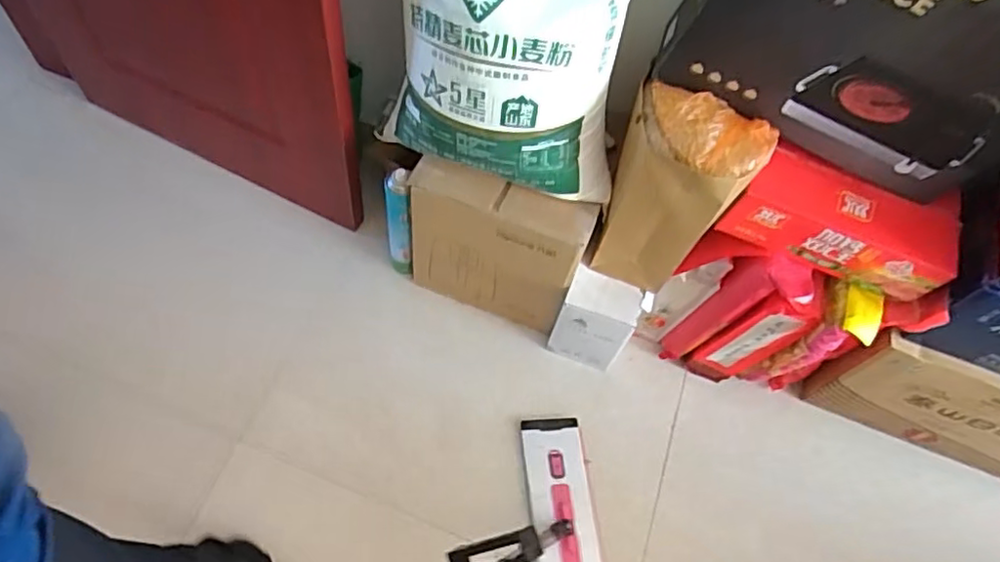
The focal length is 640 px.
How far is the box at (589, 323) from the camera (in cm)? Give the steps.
Edges: (615, 279), (578, 362)
True size ~ 18.6 cm
Size in the image = sqrt((615 - 578)**2 + (362 - 279)**2) = 91 px
Depth = focal length * true size / size in the image = 640 * 18.6 / 91 = 130.8 cm
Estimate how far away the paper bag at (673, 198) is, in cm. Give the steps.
Edges: (719, 98), (625, 282)
True size ~ 36.2 cm
Size in the image = sqrt((719 - 625)**2 + (282 - 98)**2) = 207 px
Depth = focal length * true size / size in the image = 640 * 36.2 / 207 = 111.9 cm
